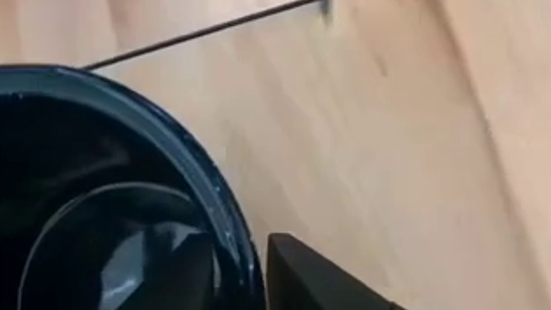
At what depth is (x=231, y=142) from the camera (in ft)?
0.791

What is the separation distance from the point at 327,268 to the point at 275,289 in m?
0.011

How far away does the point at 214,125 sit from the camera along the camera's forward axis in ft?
0.799

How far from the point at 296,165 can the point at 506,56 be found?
0.095 m

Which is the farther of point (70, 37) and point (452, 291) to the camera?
point (70, 37)

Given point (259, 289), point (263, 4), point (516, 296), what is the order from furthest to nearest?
1. point (263, 4)
2. point (516, 296)
3. point (259, 289)

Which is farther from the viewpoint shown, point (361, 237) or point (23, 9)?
point (23, 9)

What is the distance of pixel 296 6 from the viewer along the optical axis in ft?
0.823

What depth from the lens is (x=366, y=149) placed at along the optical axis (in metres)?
0.239

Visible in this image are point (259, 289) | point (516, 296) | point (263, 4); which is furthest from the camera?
point (263, 4)

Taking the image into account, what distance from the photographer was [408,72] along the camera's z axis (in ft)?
0.802

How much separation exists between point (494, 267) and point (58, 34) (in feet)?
0.692

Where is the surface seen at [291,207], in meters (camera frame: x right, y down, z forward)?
(0.005, 0.021, 0.234)

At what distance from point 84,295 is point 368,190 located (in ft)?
0.397

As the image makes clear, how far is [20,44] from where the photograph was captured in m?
0.257

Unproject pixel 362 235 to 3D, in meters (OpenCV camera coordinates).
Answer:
(0.033, 0.032, 0.231)

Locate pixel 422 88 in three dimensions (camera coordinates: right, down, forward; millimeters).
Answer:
(59, -27, 243)

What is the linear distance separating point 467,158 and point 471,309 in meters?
0.058

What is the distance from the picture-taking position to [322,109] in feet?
0.795

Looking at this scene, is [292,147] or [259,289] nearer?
[259,289]

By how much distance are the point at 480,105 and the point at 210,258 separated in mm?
177

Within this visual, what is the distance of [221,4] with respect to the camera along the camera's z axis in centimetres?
25.5

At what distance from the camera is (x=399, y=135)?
23.9 cm
